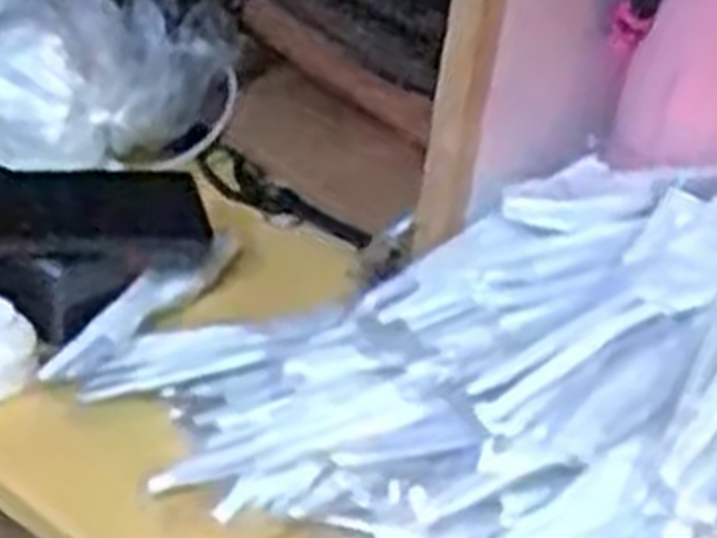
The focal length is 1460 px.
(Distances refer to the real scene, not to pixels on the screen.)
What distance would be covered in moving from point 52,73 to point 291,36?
19.2cm

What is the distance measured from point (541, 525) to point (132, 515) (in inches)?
7.17

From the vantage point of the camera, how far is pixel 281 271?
0.882 metres

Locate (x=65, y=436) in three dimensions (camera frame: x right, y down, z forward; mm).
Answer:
(-141, 80, 692)

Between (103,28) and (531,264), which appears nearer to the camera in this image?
(531,264)

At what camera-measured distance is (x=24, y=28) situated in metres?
0.849

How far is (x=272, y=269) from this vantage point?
0.876m

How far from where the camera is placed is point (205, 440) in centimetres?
67.7

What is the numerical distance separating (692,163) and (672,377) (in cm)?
13.5

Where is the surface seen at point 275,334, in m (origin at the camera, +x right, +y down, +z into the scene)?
(-0.042, 0.033, 0.743)

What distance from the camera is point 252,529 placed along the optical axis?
65.1 centimetres

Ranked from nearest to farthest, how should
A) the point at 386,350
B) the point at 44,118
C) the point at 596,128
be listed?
the point at 386,350, the point at 596,128, the point at 44,118

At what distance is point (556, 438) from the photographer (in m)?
0.624

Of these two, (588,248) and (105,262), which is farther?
(105,262)

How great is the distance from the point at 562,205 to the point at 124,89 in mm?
288

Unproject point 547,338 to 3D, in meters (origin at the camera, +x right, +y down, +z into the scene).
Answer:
(0.081, 0.031, 0.647)

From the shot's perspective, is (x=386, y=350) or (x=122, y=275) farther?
(x=122, y=275)

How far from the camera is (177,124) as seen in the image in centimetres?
89.6

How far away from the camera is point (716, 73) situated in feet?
2.339

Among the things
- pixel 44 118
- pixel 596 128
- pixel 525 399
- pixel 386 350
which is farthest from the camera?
pixel 44 118

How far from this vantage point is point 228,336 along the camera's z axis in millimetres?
744

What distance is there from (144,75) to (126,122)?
3.4cm

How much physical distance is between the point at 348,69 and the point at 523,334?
0.391 m
